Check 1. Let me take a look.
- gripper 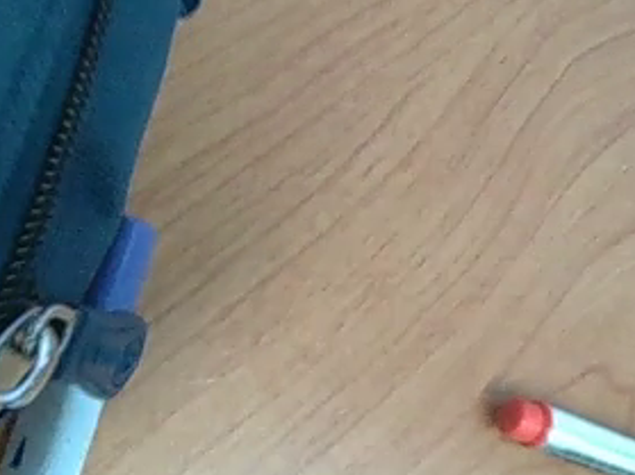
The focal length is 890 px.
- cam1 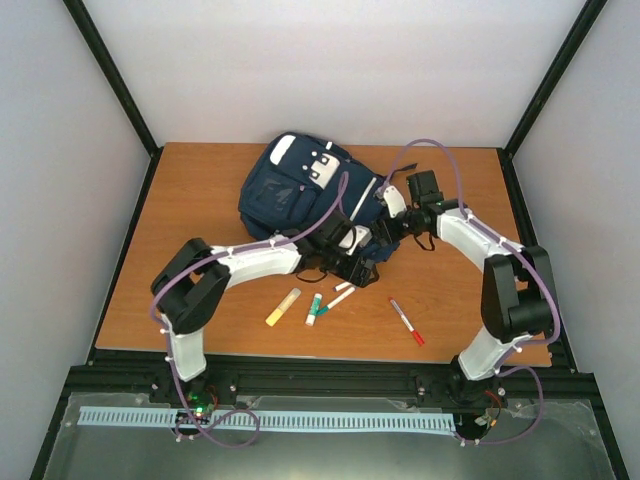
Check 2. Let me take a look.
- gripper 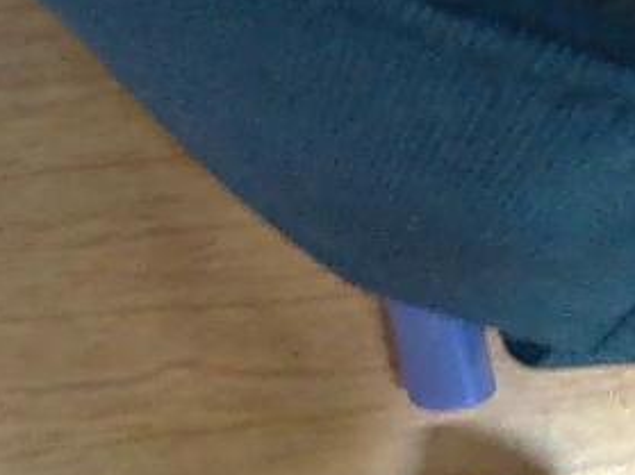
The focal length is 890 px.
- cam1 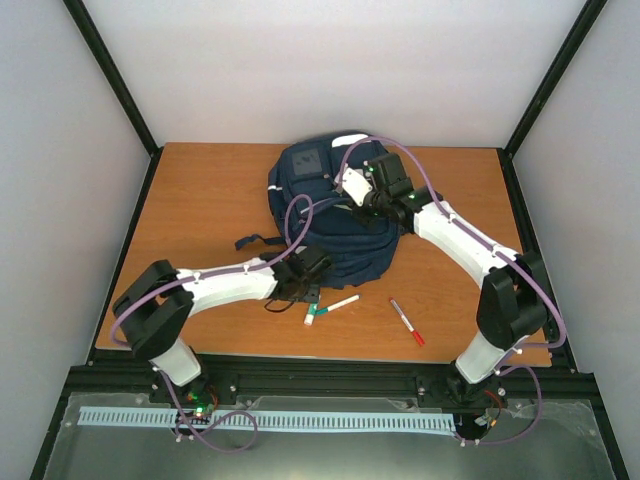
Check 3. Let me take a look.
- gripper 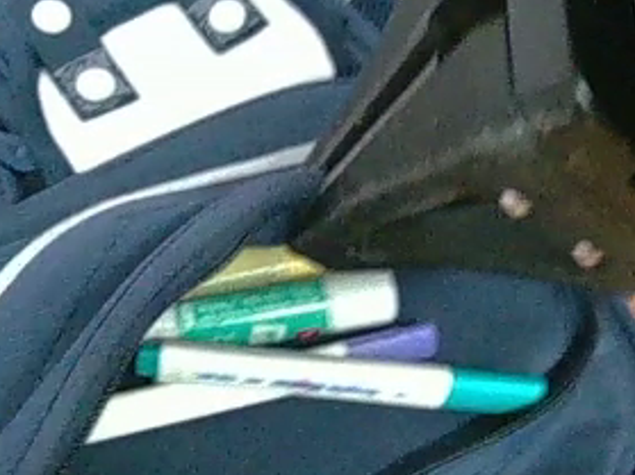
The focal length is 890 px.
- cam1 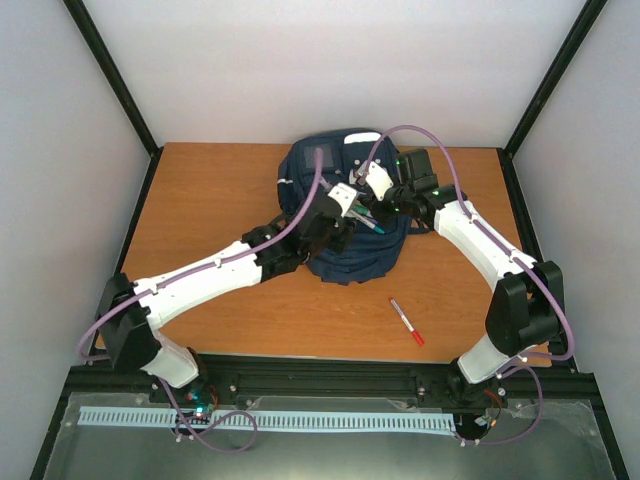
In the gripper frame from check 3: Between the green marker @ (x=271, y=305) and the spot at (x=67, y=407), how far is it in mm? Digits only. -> 111
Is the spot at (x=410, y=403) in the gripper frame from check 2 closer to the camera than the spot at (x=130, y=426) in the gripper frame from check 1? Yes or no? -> yes
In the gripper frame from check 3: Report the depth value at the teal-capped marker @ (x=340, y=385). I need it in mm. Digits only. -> 262
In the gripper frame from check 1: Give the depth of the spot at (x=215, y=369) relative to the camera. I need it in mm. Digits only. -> 165
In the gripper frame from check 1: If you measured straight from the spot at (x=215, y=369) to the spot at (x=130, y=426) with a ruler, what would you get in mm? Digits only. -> 19
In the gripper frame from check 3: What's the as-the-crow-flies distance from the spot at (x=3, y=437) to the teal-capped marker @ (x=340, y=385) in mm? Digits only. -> 107
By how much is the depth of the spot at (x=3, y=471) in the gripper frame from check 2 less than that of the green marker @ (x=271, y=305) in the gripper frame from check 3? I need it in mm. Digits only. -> 156
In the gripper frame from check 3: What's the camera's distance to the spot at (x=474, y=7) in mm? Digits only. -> 149
